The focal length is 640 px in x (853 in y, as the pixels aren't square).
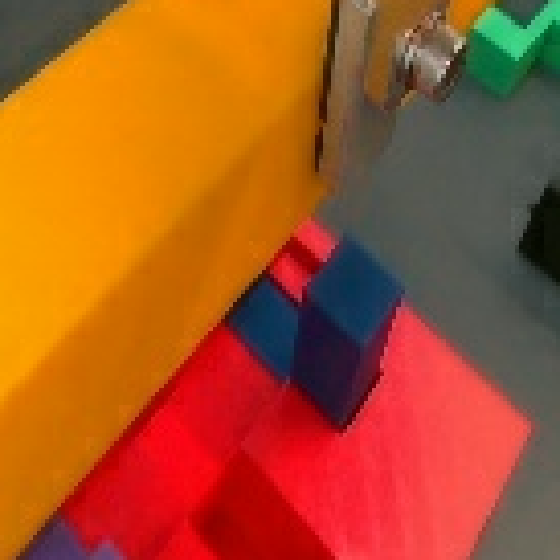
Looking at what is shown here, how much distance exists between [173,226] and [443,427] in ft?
0.709

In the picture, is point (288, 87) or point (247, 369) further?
point (247, 369)

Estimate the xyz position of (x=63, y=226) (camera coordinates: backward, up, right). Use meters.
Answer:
(-0.113, 0.007, -0.039)

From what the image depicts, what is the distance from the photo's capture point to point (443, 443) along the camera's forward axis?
0.981 ft

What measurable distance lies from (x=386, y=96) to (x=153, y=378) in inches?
2.59

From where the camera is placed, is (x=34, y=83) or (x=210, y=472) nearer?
(x=34, y=83)

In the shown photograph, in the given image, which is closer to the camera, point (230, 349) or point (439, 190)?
point (230, 349)

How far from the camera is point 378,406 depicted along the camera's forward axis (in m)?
0.304

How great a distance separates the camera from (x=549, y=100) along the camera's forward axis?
0.490 meters

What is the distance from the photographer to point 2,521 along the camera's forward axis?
0.376 ft

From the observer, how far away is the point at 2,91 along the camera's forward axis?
1.316ft

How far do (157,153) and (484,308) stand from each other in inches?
12.42

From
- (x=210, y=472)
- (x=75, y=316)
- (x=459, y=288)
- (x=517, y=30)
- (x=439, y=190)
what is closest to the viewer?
(x=75, y=316)

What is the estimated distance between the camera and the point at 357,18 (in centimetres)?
12.0

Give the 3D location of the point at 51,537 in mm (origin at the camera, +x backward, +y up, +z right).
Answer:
(-271, -82, -97)

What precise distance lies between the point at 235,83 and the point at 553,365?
31.3 centimetres

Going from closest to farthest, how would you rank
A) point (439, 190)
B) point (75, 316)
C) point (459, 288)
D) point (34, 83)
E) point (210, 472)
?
point (75, 316) → point (34, 83) → point (210, 472) → point (459, 288) → point (439, 190)

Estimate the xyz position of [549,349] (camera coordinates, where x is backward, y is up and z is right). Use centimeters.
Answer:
(-39.1, -3.0, 15.9)

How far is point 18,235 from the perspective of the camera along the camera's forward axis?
11.1cm

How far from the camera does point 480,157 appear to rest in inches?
17.96

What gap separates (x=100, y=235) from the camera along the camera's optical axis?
113 millimetres

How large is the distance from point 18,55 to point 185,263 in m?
0.339

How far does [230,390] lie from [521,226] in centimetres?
22.9
